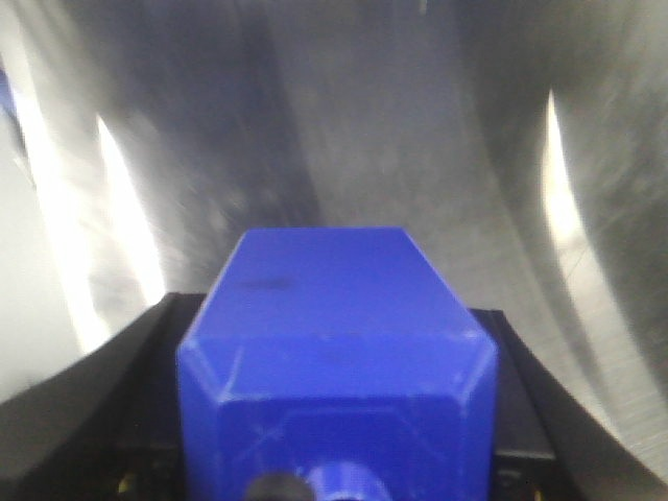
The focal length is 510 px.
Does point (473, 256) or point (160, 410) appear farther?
point (473, 256)

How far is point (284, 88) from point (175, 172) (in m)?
0.091

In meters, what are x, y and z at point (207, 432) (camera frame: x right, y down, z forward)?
(-0.015, 0.026, 0.067)

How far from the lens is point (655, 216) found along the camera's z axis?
33.3cm

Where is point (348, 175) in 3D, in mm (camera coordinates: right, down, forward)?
(18, -34, 327)

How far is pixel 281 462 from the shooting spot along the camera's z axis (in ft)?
0.223

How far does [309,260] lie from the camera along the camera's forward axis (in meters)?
0.106

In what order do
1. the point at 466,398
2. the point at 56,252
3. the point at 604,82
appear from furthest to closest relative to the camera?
the point at 604,82 > the point at 56,252 > the point at 466,398

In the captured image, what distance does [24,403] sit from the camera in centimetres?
7.2

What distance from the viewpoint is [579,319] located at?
0.308m

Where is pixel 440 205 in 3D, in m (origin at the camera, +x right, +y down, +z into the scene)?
(0.076, -0.015, 0.325)

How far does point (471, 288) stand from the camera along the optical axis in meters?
0.310

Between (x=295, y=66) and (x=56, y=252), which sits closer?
(x=56, y=252)

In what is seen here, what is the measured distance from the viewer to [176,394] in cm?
8.3

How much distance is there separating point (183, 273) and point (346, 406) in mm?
250

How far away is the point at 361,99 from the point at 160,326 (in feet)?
0.894

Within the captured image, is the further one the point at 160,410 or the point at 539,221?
the point at 539,221

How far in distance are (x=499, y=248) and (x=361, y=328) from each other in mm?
263

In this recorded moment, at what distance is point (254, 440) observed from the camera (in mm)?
67

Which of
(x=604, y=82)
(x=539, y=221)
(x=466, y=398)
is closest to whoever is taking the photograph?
(x=466, y=398)

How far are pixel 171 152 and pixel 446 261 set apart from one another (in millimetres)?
183

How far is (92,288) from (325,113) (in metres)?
0.178

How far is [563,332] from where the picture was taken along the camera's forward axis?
306 mm
